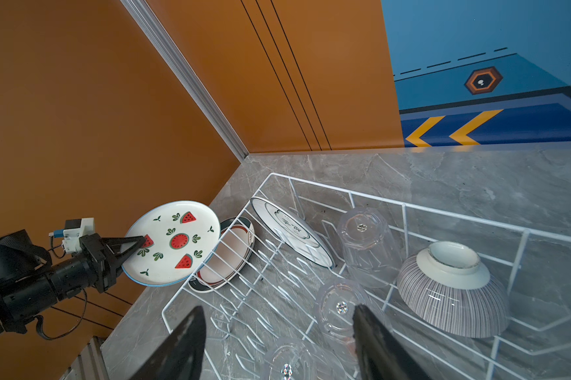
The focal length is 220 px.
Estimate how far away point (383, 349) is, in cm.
6.8
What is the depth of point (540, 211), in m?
0.32
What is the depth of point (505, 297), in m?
0.24
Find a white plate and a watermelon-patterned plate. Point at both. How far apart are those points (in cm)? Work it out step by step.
White plate: pixel (283, 223), depth ~ 41.3 cm
Watermelon-patterned plate: pixel (178, 227), depth ~ 51.8 cm
Difference across the image ~ 24.4 cm
Depth difference = 51.8 - 41.3 = 10.5 cm
Straight-line distance = sqrt(difference across the image**2 + depth difference**2) = sqrt(24.4**2 + 10.5**2) = 26.6 cm
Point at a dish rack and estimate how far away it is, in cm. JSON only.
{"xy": [541, 363], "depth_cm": 23.1}
